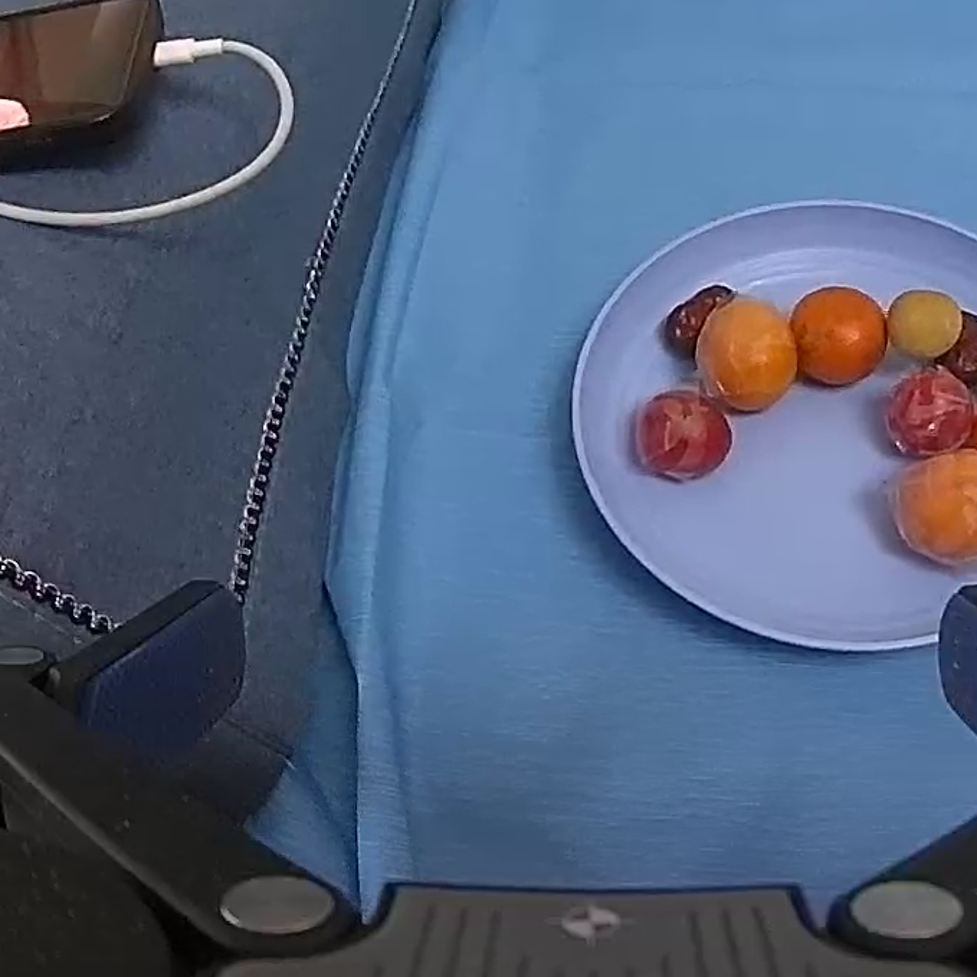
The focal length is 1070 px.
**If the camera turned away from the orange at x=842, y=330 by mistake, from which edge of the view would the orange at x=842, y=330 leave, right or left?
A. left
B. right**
B.

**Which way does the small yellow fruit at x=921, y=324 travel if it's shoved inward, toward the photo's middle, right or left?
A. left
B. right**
A.

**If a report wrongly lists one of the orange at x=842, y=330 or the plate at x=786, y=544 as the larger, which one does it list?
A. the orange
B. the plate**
A.

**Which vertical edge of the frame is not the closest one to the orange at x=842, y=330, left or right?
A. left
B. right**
A.

